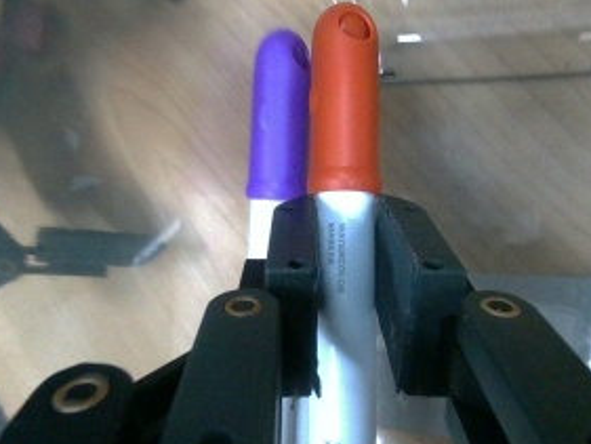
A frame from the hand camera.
Question: Please tell me the depth of pixel (139, 240) as seen from the camera. Answer in a sentence.
Answer: Measured from the camera, pixel (139, 240) is 18.1cm away.

Question: Who's farther from the camera here, pixel (449, 293) or pixel (68, 318)? Answer in a sentence.
Answer: Between pixel (449, 293) and pixel (68, 318), the more distant from the lens is pixel (68, 318).

Question: If you measured straight from pixel (205, 26) to pixel (139, 240) with a ruler, what would you get? Answer in a sentence.
Answer: The distance of pixel (205, 26) from pixel (139, 240) is about 8.6cm.

Question: Does pixel (297, 371) appear closer to the camera than pixel (205, 26) in this picture? Reply YES or NO.
Answer: YES.

Question: depth from camera for pixel (545, 232)
Answer in a sentence.
Answer: Pixel (545, 232) is at a depth of 13.6cm.

Question: How far does the camera sit from pixel (446, 43)? Answer in a sentence.
Answer: The estimated depth of pixel (446, 43) from the camera is 14.4cm.

